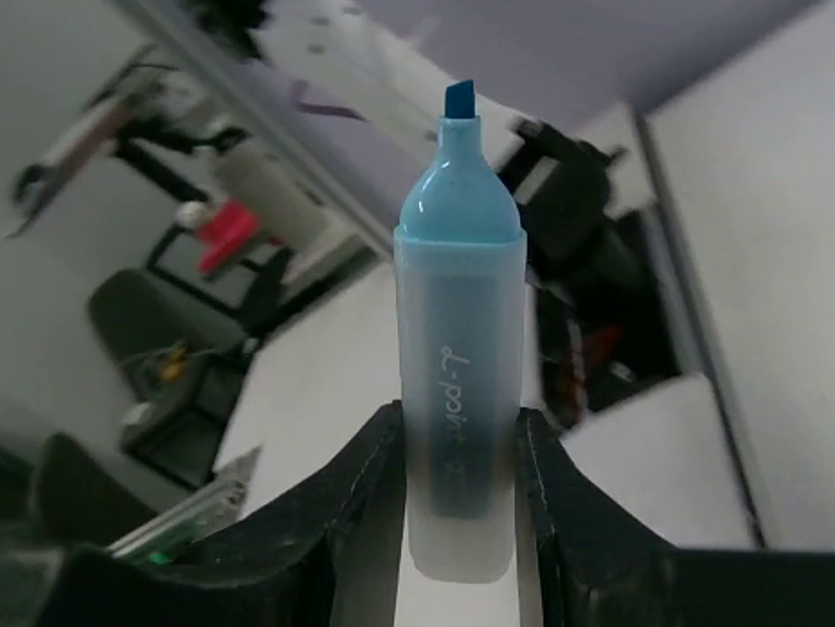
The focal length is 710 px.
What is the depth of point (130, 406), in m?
2.650
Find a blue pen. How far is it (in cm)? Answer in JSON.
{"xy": [459, 240], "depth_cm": 12.1}
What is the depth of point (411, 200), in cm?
12.3
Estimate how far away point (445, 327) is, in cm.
12.7
